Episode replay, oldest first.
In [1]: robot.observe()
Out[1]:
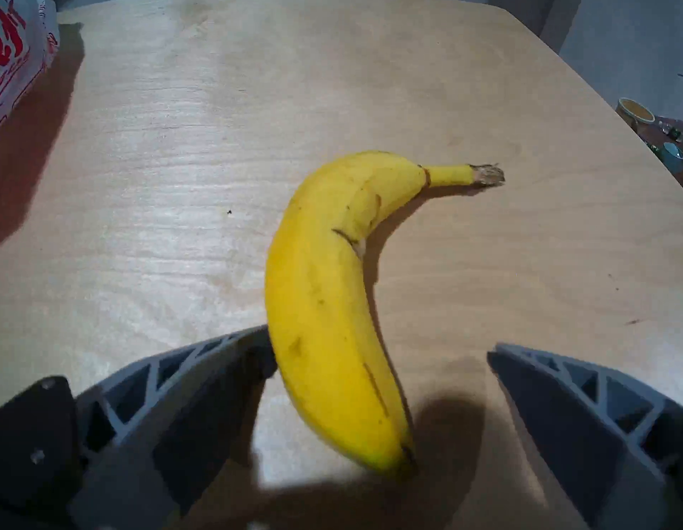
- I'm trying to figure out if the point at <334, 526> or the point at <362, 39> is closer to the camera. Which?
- the point at <334, 526>
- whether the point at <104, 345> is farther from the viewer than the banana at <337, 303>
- yes
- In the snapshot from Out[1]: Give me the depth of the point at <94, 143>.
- 0.175 meters
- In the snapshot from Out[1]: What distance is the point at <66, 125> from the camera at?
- 0.184 meters
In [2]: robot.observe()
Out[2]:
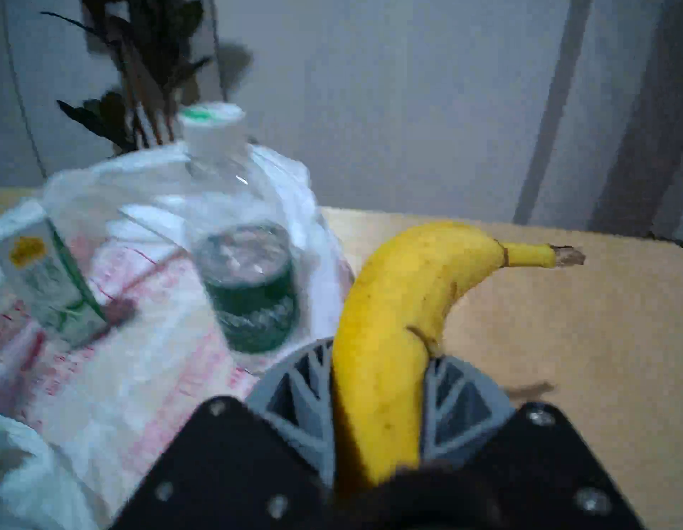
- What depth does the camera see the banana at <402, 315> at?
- 0.102 meters
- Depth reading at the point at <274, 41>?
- 1.303 meters
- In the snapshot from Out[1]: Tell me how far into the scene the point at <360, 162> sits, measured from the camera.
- 0.134 meters
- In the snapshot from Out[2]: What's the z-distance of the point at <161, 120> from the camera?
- 1.316 meters
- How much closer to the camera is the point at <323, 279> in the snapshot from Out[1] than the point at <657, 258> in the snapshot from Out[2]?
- 0.259 meters
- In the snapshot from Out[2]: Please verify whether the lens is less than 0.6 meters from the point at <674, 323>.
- yes
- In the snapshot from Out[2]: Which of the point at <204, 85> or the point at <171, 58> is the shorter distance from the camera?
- the point at <171, 58>
